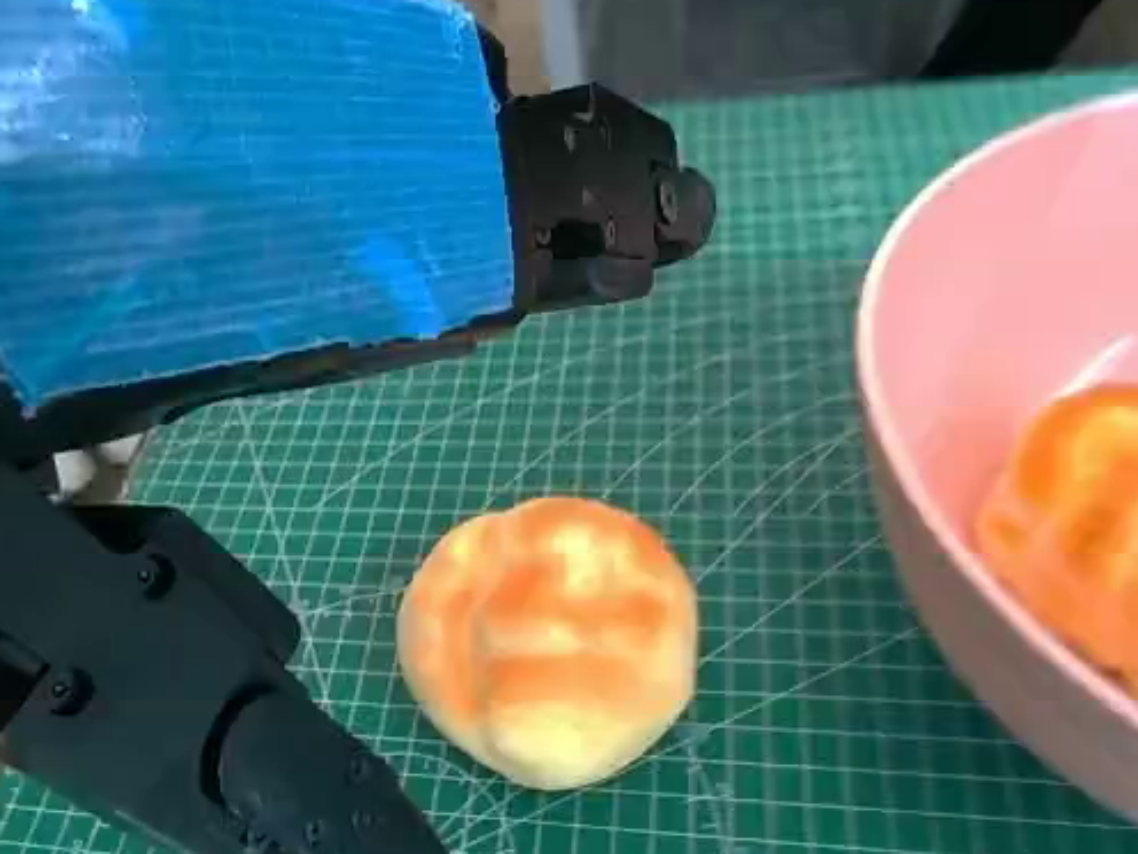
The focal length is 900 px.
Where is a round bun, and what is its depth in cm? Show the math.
Pixel: (551, 641)
Opposite edges: (398, 643), (696, 643)
Span in pixels = 696 - 398 = 298 px
Physical span ≈ 7.5 cm
Distance from the camera = focal length × physical span / span in pixels = 900 × 7.5 / 298 = 22.7 cm
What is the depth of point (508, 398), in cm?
32.6
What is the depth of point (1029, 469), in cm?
22.5
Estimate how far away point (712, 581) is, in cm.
27.0
